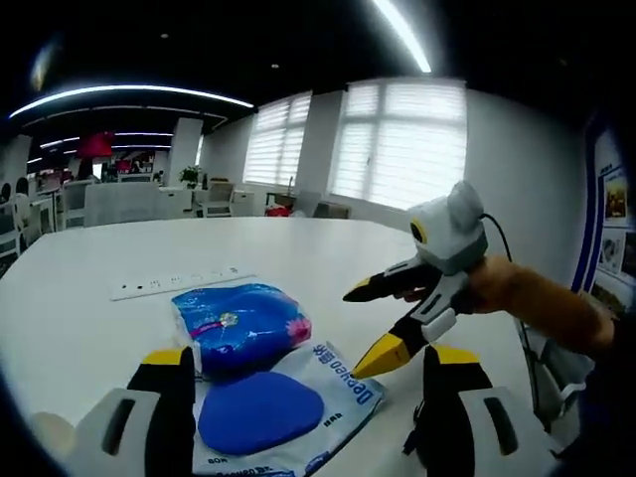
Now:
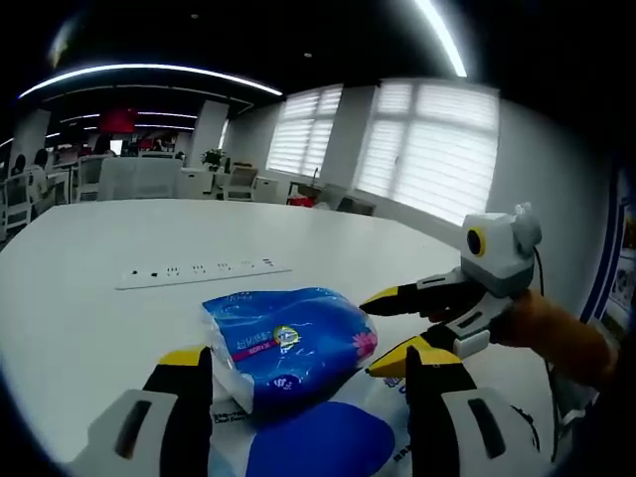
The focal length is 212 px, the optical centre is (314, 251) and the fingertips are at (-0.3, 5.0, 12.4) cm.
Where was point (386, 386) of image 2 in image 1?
[319, 362]
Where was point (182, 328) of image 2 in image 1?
[159, 325]
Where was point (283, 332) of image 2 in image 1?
[226, 316]
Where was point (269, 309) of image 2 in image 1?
[218, 301]
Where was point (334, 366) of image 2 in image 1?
[266, 342]
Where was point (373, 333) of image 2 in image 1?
[307, 319]
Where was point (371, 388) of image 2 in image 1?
[306, 364]
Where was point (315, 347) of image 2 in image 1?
[252, 328]
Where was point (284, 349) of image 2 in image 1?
[227, 328]
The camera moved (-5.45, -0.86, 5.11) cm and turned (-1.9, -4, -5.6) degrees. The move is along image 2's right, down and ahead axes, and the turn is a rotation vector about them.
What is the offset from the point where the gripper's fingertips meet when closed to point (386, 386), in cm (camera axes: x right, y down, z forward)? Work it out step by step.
In image 1: (319, 362)
Lens distortion: too large to triangulate
Estimated depth ≈ 15.2 cm
Right of the camera ≈ 6.3 cm
Down from the camera ≈ 11.9 cm
From the fingertips = (right, down, depth) - fingertips = (6.3, 11.9, 15.2) - (-0.3, 5.0, 12.4) = (6.6, 6.9, 2.8) cm
Would closing now pinch that exact spot? no
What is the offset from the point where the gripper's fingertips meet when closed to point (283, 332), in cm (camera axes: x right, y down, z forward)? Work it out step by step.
In image 1: (226, 316)
Lens distortion: too large to triangulate
Estimated depth ≈ 14.4 cm
Right of the camera ≈ -2.3 cm
Down from the camera ≈ 5.8 cm
From the fingertips = (right, down, depth) - fingertips = (-2.3, 5.8, 14.4) - (-0.3, 5.0, 12.4) = (-2.0, 0.8, 2.0) cm
Would closing now pinch that exact spot? no
